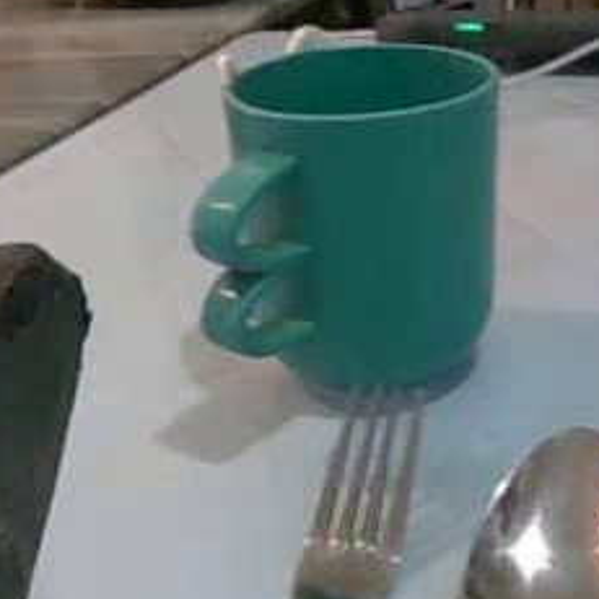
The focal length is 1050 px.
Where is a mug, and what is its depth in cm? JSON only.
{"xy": [348, 221], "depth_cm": 27.3}
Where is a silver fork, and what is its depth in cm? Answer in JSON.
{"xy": [353, 545], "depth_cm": 25.0}
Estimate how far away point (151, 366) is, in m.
0.341
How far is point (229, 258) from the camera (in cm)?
26.3
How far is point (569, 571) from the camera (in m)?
0.211
